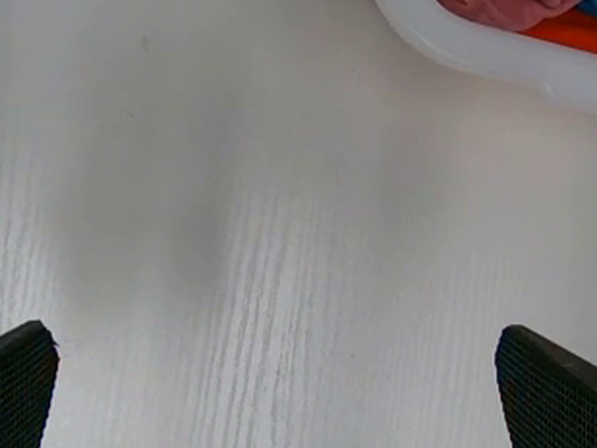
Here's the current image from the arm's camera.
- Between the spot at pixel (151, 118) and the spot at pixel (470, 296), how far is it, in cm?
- approx. 15.6 centimeters
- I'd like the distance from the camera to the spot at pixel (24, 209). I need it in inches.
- approx. 11.2 inches
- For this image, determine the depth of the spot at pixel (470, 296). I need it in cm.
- approx. 33.3 centimeters
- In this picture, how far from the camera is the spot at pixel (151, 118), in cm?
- approx. 29.4 centimeters
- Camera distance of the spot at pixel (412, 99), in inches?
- approx. 12.6 inches
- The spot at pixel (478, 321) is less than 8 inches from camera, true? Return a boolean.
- false
